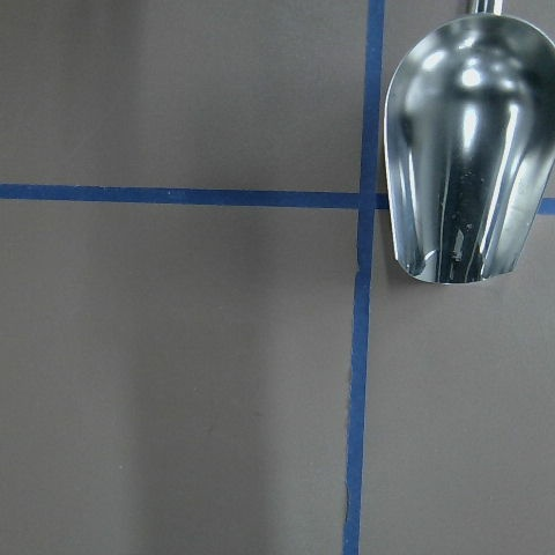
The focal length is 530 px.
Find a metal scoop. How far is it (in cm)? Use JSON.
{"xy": [479, 97], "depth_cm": 29.5}
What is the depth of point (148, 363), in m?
0.35
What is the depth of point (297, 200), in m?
0.34
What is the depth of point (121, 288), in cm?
35.2
